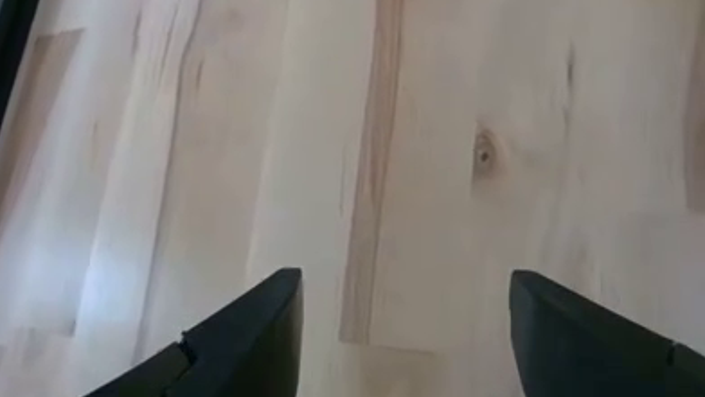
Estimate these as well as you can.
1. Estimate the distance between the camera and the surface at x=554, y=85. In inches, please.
The surface at x=554, y=85 sits 7.8 in from the camera.
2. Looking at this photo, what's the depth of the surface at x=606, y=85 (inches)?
The distance from the camera to the surface at x=606, y=85 is 7.5 in.
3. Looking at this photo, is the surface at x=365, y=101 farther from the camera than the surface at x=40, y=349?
Nope.
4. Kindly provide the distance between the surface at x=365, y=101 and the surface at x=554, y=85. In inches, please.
In the real scene, the surface at x=365, y=101 and the surface at x=554, y=85 are separated by 2.8 in, point to point.
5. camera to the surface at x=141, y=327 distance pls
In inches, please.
From the lens, the surface at x=141, y=327 is about 9.8 in away.
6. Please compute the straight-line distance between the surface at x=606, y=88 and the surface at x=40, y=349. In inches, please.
The actual distance between the surface at x=606, y=88 and the surface at x=40, y=349 is close to 10.4 in.
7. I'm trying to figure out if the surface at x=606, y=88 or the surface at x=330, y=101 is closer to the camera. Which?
For the surface at x=606, y=88 versus the surface at x=330, y=101, closer to the camera is the surface at x=606, y=88.
